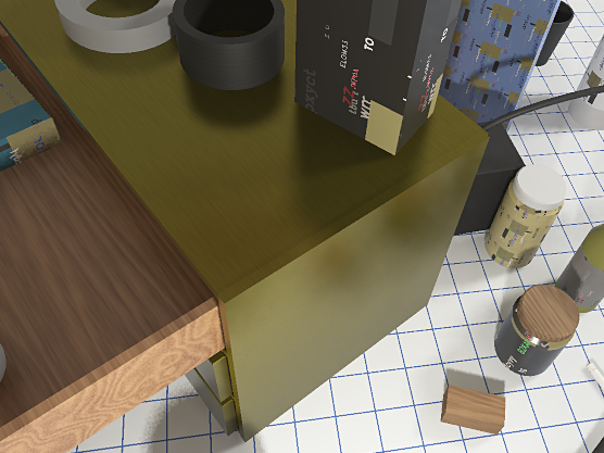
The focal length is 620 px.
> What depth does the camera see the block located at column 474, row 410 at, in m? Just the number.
0.640
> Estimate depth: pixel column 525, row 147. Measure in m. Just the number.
0.910
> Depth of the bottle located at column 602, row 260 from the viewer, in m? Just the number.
0.660
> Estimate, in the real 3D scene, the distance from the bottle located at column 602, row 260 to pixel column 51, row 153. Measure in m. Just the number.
0.580
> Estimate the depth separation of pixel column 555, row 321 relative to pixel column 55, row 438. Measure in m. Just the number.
0.197
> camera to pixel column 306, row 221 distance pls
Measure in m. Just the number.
0.459
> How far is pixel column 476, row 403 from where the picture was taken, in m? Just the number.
0.644
